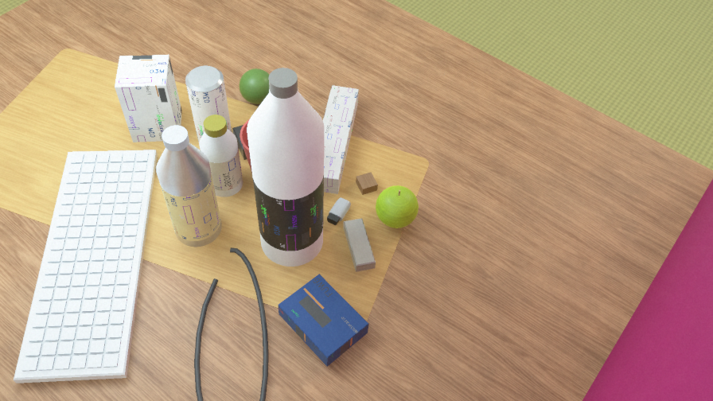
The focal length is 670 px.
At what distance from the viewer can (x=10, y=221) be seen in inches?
37.34

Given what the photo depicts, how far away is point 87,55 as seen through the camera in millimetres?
1155

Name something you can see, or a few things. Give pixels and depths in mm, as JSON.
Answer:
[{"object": "box", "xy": [147, 95], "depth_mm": 968}, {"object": "plug", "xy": [338, 211], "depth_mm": 967}, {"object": "bottle", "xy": [188, 189], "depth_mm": 833}]

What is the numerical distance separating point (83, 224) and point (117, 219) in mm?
46

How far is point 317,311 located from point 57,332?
1.063 ft

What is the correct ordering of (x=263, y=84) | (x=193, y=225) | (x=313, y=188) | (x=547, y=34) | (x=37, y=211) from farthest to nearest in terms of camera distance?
(x=547, y=34), (x=263, y=84), (x=37, y=211), (x=193, y=225), (x=313, y=188)

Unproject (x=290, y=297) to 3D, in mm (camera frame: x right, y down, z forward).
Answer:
(-86, 125, 865)

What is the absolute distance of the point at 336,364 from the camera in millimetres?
845

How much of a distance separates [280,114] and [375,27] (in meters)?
0.58

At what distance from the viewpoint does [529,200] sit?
1.01m

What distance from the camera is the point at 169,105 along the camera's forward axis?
0.99 metres

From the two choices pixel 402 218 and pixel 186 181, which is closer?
pixel 186 181

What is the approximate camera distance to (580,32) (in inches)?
102.77

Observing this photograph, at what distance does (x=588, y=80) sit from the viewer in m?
2.45

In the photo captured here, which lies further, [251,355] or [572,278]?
[572,278]

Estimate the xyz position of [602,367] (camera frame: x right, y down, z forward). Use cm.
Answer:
(31.2, 21.1, 85.0)

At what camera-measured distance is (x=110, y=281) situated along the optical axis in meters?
0.88

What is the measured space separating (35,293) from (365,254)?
43.4cm
